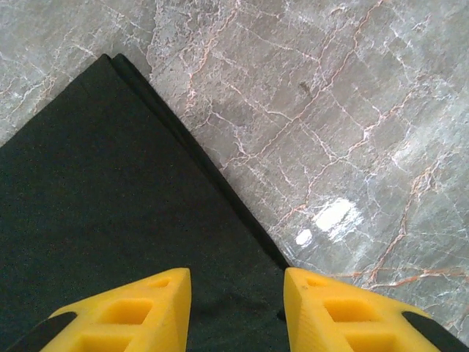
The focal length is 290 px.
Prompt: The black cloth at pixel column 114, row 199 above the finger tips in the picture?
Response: yes

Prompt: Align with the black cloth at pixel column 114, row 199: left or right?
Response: left

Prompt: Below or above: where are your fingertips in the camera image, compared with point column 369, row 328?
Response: above

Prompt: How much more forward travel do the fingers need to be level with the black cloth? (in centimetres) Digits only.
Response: 5.3

